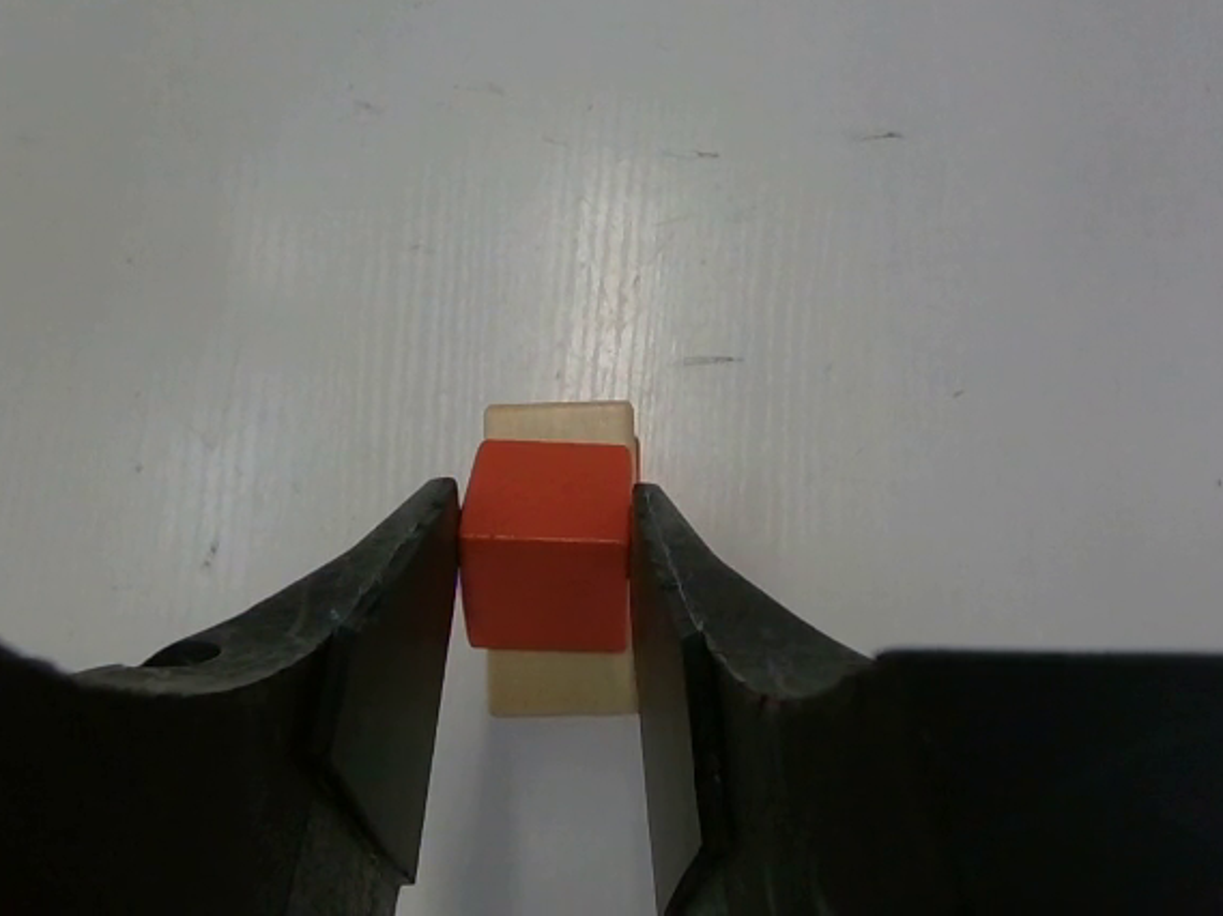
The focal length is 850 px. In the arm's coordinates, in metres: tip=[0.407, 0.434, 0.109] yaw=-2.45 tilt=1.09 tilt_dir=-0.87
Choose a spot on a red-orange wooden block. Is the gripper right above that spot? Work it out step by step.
Red-orange wooden block: at (549, 506)
Spot straight below the gripper: (542, 502)
Error right in the image ≈ 0.001 m
Error up in the image ≈ -0.001 m
Image right, in the arm's axes = (cos(yaw), sin(yaw)) = (cos(-2.45), sin(-2.45)) = (-0.770, -0.638)
Image up, in the arm's axes = (-sin(yaw), cos(yaw)) = (0.638, -0.770)
Move = error right × image right + error up × image up = 0.001 × (-0.770, -0.638) + (-0.001) × (0.638, -0.770) = (-0.001, 0.000) m
New position = tip + move = (0.407, 0.434) + (-0.001, 0.000) = (0.406, 0.434) m
Distance to move = √((-0.001)² + 0.000²) = 0.001 m
Lined up (within 0.02 m)? 0.001 < 0.02, so yes
